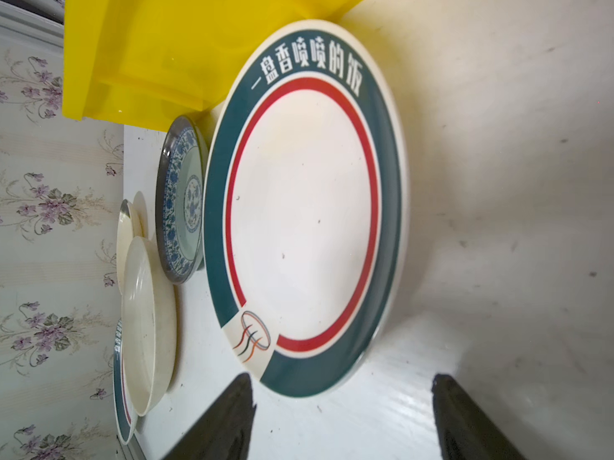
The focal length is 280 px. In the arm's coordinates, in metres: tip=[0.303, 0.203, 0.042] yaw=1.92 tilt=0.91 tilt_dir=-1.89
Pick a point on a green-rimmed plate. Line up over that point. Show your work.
Green-rimmed plate: at (307, 194)
Where the gripper would land: (393, 359)
Offset right in the image: about -0.048 m
Offset up in the image: about 0.070 m
Image right, in the arm's axes = (cos(yaw), sin(yaw)) = (cos(1.92), sin(1.92)) = (-0.342, 0.940)
Image up, in the arm's axes = (-sin(yaw), cos(yaw)) = (-0.940, -0.342)
Move = offset right * image right + offset up * image up = -0.048 * (-0.342, 0.940) + 0.070 * (-0.940, -0.342) = (-0.049, -0.069) m
New position = tip + move = (0.303, 0.203) + (-0.049, -0.069) = (0.254, 0.134) m
Distance to move = sqrt((-0.049)^2 + (-0.069)^2) = 0.085 m
Lined up before the move (within 0.02 m)? 0.085 >= 0.02, so no
